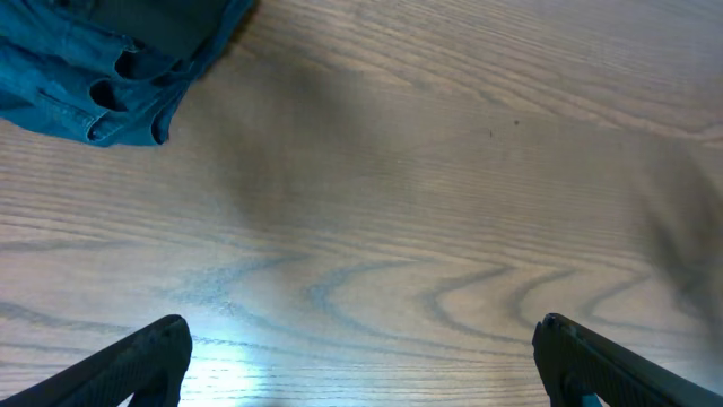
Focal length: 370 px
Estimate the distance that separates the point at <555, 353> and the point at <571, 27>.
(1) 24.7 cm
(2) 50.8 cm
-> 2
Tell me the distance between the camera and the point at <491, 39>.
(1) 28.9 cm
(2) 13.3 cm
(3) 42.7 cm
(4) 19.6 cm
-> 3
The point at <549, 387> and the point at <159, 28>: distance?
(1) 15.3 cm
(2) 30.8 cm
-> 2
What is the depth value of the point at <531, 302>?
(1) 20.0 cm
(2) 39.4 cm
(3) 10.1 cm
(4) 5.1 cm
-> 2
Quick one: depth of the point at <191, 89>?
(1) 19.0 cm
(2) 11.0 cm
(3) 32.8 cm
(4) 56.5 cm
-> 3
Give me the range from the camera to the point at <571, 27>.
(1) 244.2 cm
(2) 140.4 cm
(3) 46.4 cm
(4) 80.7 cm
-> 3
